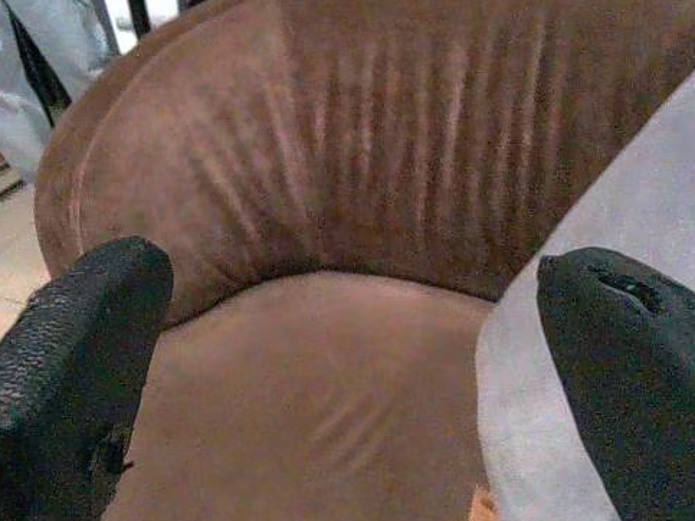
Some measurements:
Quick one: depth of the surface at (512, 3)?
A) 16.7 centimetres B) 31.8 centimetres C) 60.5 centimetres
C
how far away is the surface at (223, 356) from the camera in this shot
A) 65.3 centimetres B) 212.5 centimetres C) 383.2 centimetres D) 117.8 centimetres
A
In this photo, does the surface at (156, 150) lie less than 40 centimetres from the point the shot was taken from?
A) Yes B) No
B
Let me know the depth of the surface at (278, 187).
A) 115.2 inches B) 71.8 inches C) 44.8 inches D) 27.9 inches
D
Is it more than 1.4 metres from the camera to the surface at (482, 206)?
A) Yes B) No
B
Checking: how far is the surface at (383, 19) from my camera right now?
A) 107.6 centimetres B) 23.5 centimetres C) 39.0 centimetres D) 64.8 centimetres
D
